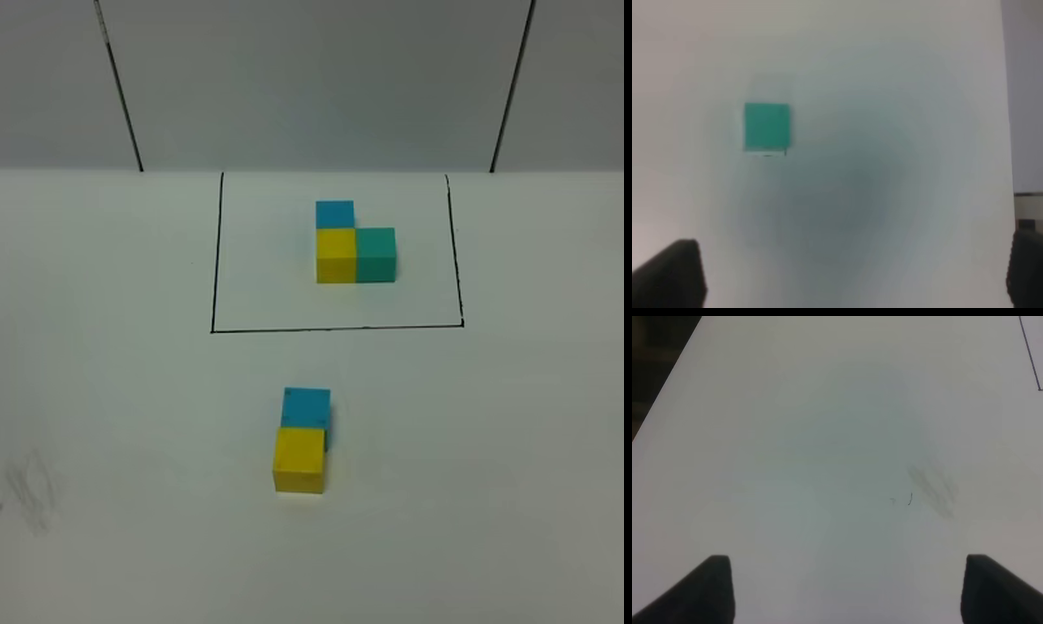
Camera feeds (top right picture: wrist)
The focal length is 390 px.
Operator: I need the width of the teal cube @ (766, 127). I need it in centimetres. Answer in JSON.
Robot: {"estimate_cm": 4.3}
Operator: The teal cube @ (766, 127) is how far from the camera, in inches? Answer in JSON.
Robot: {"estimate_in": 14.1}
